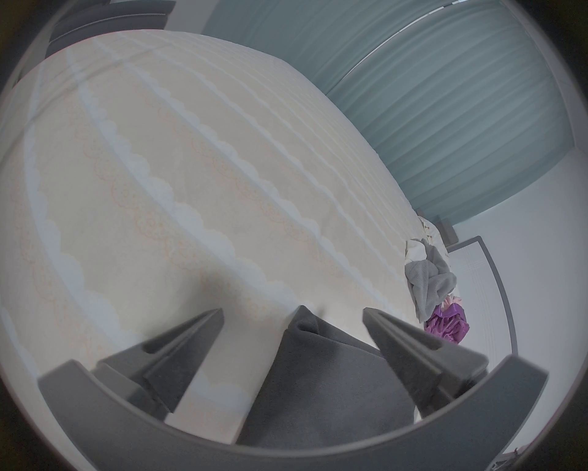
From the viewpoint of this photo, the spot at (202, 172) is 4.4 inches away.
From the viewpoint of this photo, the spot at (302, 270) is 5.3 inches away.
Between the spot at (182, 158) and the spot at (166, 251), the greater distance from the camera belongs to the spot at (182, 158).
In camera coordinates, the spot at (180, 319) has a depth of 2.7 inches.
Comparing the spot at (232, 226) with the spot at (329, 274), the object at greater depth is the spot at (329, 274).
Straight-line distance, the spot at (329, 274) to the spot at (166, 251): 5.4 inches.
